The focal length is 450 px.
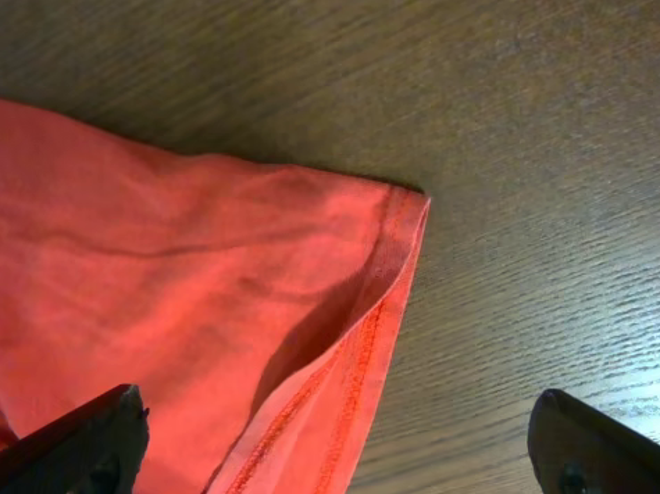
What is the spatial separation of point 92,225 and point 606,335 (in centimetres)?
21.1

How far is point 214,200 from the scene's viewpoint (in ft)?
0.591

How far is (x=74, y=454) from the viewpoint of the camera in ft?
0.232

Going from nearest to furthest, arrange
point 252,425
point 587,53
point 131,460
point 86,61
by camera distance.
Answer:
point 131,460, point 587,53, point 86,61, point 252,425

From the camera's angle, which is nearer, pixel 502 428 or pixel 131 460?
pixel 131 460

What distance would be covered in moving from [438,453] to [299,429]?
0.060 meters

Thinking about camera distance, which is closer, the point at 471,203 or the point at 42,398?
the point at 471,203

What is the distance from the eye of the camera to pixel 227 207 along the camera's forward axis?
180 mm

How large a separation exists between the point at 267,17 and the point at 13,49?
10.5 centimetres

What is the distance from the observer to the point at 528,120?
0.158 meters

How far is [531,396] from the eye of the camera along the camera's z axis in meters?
0.179

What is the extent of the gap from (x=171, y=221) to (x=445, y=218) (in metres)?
0.109

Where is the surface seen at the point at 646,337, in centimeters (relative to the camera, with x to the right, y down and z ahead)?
(12.0, 3.5, 16.8)

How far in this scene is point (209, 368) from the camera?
7.72 inches

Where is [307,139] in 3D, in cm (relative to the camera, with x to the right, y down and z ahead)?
(-0.8, -4.1, 17.1)

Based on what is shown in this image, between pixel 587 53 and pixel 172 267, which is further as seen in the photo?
pixel 172 267

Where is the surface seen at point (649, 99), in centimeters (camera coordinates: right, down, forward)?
(11.0, -5.1, 15.1)

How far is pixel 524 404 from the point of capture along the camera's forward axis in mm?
180

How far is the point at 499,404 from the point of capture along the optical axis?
0.182 m

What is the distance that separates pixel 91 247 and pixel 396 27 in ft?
0.497

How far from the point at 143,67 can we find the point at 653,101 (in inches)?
7.28

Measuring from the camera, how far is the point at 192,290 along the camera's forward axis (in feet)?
0.622

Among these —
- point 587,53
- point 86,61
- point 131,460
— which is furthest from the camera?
point 86,61
